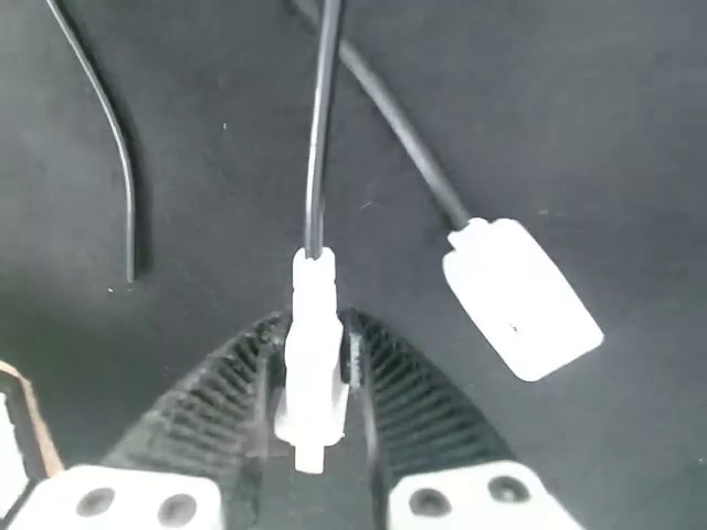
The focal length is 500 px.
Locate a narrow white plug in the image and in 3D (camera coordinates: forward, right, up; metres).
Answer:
[312,364], at (0.120, -0.009, -0.025)

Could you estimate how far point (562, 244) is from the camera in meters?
0.169

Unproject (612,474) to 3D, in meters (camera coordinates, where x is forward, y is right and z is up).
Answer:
(0.207, 0.109, -0.089)

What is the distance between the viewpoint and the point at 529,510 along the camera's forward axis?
7.3 centimetres

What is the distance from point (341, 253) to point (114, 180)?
80 millimetres

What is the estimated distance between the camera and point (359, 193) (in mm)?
166

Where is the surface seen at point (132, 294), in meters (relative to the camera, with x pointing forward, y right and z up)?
(0.185, -0.079, -0.013)

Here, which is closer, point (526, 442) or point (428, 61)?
point (428, 61)

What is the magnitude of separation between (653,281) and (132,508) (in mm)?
171

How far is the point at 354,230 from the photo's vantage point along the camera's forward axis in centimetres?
17.1

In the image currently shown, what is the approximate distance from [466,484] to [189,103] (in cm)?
13.3

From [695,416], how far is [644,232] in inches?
3.30

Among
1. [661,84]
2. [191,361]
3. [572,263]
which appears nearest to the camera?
[661,84]

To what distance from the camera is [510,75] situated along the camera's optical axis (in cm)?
14.9

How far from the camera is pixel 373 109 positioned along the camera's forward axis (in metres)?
0.155

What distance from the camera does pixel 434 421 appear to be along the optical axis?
93 mm

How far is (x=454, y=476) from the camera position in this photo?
81mm

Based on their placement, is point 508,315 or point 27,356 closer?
point 508,315
